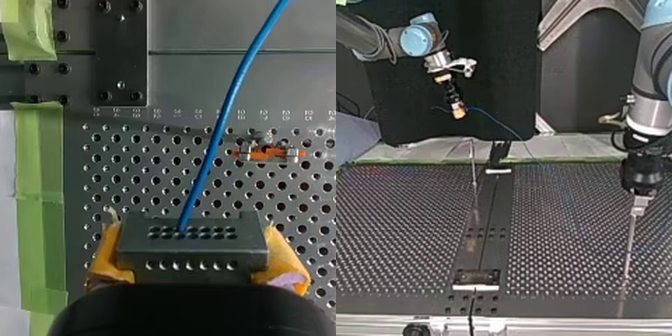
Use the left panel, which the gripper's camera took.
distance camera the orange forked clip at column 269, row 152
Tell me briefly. 23.1 cm from the camera.
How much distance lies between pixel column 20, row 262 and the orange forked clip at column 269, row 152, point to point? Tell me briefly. Just about 31.9 cm.
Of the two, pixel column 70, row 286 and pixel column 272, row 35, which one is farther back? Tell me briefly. Pixel column 70, row 286, I'd say.
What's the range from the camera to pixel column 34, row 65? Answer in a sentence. Its depth is about 41.9 cm.
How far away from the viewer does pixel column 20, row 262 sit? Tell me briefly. 44.6 cm or so.
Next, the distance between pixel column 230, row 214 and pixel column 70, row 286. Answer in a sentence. It's about 18.2 cm.
